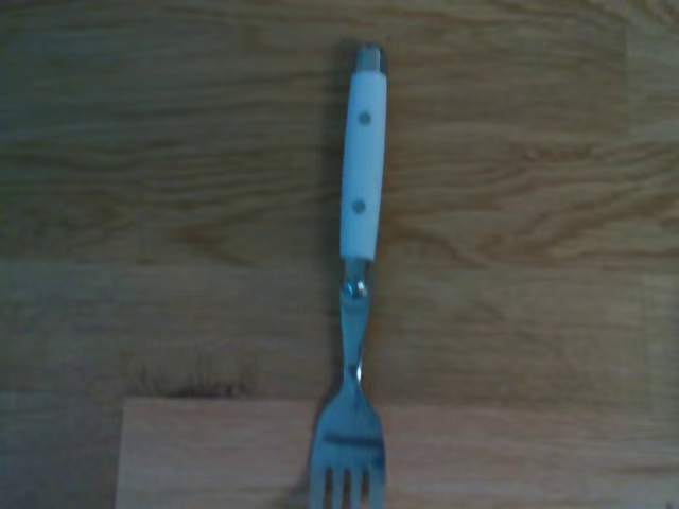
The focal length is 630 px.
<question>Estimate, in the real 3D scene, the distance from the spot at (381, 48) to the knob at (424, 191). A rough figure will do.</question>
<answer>Not in the image</answer>
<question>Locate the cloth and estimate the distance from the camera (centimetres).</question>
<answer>Can't see any cloth</answer>
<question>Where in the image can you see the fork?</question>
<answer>(358, 275)</answer>
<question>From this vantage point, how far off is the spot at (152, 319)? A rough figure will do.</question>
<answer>26 cm</answer>
